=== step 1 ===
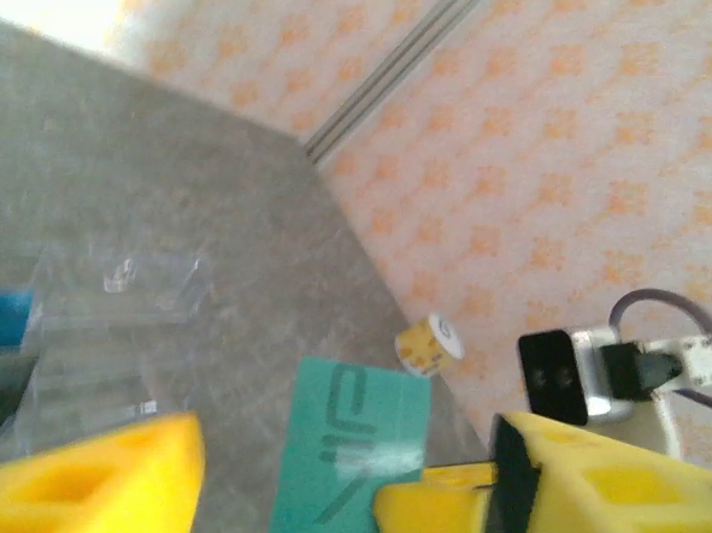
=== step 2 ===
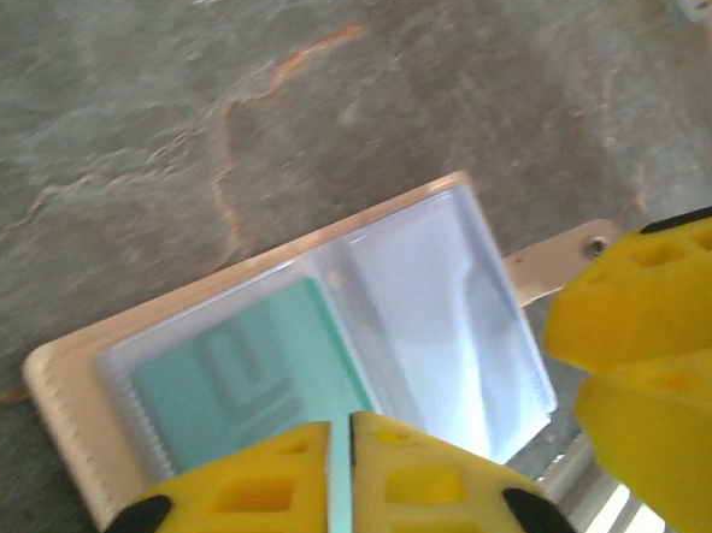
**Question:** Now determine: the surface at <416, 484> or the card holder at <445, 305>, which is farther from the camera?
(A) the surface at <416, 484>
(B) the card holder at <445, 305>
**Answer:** (B) the card holder at <445, 305>

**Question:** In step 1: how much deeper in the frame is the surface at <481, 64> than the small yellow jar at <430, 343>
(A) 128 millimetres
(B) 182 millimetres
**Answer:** (A) 128 millimetres

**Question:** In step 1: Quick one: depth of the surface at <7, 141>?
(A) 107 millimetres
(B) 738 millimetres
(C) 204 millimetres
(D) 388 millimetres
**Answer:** (D) 388 millimetres

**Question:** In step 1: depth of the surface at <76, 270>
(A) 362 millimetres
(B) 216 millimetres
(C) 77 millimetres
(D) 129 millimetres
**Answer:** (A) 362 millimetres

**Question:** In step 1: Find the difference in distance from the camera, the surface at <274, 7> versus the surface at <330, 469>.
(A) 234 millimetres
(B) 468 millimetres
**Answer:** (B) 468 millimetres

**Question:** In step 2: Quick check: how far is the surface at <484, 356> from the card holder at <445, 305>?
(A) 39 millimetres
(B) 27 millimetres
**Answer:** (B) 27 millimetres

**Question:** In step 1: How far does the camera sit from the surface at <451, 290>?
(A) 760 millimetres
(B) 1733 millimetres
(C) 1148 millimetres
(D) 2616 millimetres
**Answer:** (A) 760 millimetres

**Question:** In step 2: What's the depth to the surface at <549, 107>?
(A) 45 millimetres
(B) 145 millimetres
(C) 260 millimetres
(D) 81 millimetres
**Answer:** (C) 260 millimetres

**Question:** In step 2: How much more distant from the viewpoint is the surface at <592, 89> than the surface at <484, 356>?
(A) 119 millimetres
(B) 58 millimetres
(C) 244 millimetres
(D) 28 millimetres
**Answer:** (A) 119 millimetres

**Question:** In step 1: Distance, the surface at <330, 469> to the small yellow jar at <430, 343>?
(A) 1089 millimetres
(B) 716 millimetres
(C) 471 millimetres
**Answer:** (C) 471 millimetres

